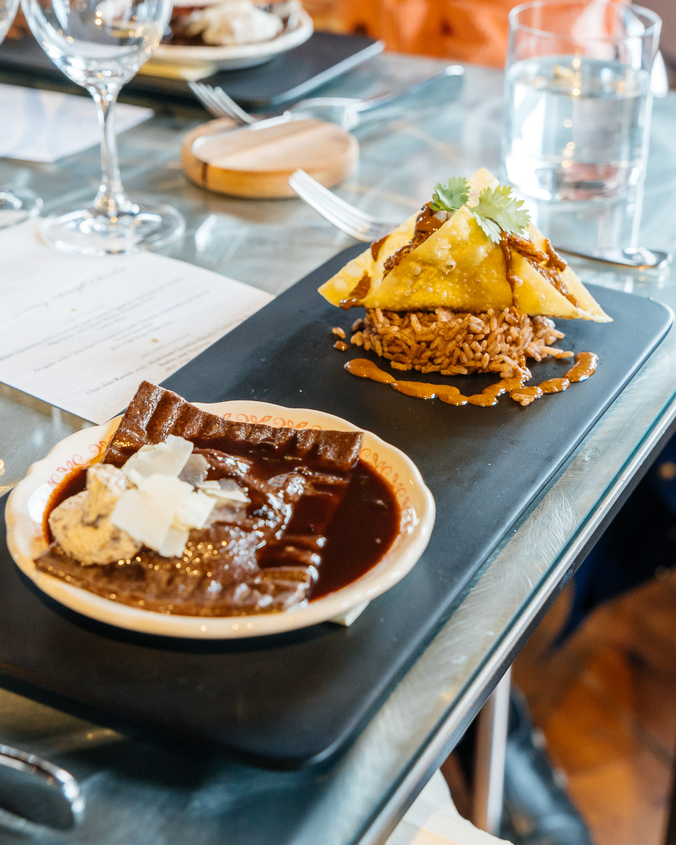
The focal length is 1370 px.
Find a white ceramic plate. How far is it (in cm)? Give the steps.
Location: (221, 627)
Edge pixels: (8, 536), (431, 525)
Span in pixels = √((431 − 8)² + (536 − 525)²) = 423 px
True span ≈ 15.1 cm
Depth = focal length × true span ÷ span in pixels = 1370 × 15.1 ÷ 423 = 48.9 cm
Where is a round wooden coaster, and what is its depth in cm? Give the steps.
Location: (267, 156)
Edge pixels: (181, 160), (358, 151)
Span in pixels = √((358 − 181)² + (160 − 151)²) = 177 px
True span ≈ 11.2 cm
Depth = focal length × true span ÷ span in pixels = 1370 × 11.2 ÷ 177 = 86.7 cm
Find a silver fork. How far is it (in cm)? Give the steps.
Location: (380, 227)
Edge pixels: (289, 183), (664, 265)
Span in pixels = √((664 − 289)² + (265 − 183)²) = 384 px
True span ≈ 21.6 cm
Depth = focal length × true span ÷ span in pixels = 1370 × 21.6 ÷ 384 = 77.1 cm
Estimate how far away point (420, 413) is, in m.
0.599
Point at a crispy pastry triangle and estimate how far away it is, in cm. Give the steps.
Location: (461, 272)
Edge pixels: (347, 265), (583, 285)
Span in pixels = √((583 − 347)² + (285 − 265)²) = 237 px
True span ≈ 10.9 cm
Depth = focal length × true span ÷ span in pixels = 1370 × 10.9 ÷ 237 = 63.0 cm
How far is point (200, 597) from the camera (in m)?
0.466
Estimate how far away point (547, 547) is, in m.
0.537
